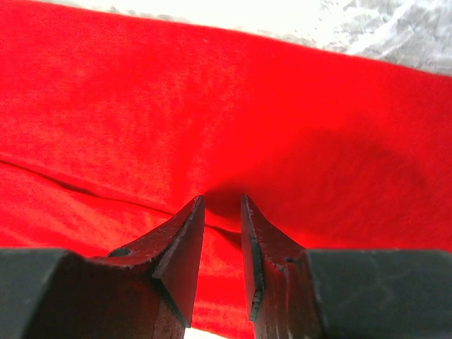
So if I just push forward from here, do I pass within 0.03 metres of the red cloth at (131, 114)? no
